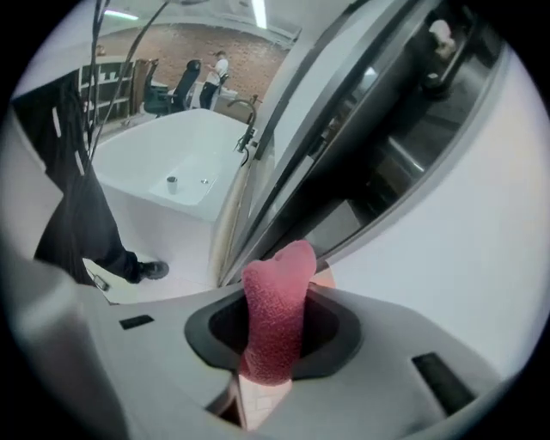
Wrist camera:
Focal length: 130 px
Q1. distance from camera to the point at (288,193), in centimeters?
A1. I'd say 19.9 cm.

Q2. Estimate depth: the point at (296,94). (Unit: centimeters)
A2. Depth: 96.4 cm.

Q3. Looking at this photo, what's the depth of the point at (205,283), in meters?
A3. Around 0.695 m.

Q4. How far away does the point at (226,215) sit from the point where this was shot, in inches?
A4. It's about 42.6 in away.

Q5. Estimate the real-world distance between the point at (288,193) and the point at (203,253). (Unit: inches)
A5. About 19.3 in, straight-line.

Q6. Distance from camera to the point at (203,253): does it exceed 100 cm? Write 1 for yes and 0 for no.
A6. 0

